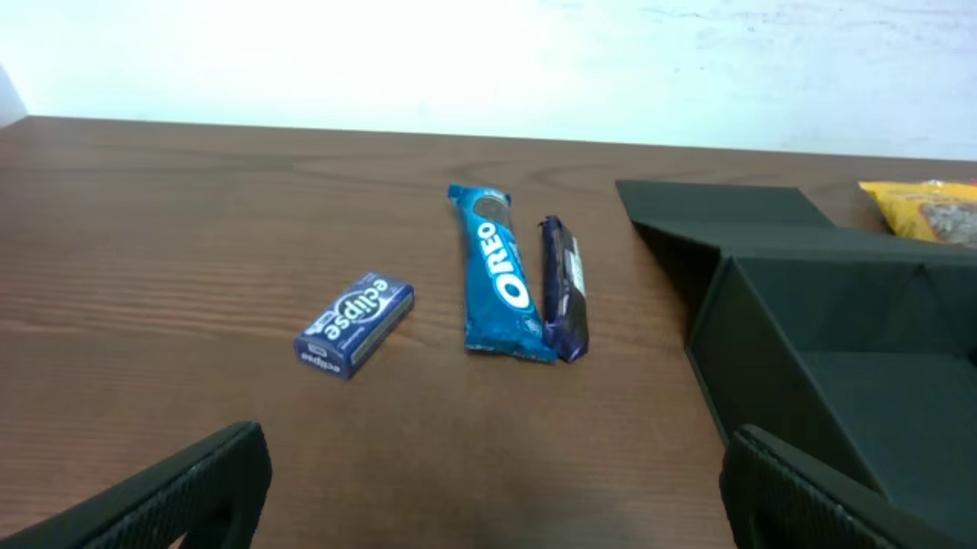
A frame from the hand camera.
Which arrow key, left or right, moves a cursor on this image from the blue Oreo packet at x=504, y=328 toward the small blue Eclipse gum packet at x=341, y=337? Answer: left
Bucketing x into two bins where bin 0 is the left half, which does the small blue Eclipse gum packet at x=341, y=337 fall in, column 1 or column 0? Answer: column 0
